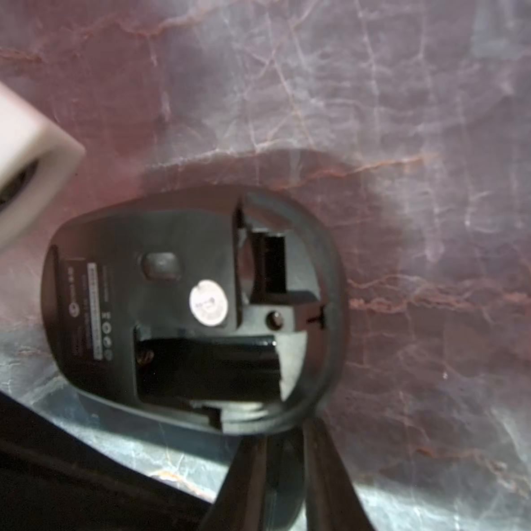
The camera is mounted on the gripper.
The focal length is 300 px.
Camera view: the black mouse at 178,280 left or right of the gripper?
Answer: left
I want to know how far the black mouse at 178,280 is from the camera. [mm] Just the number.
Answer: 73
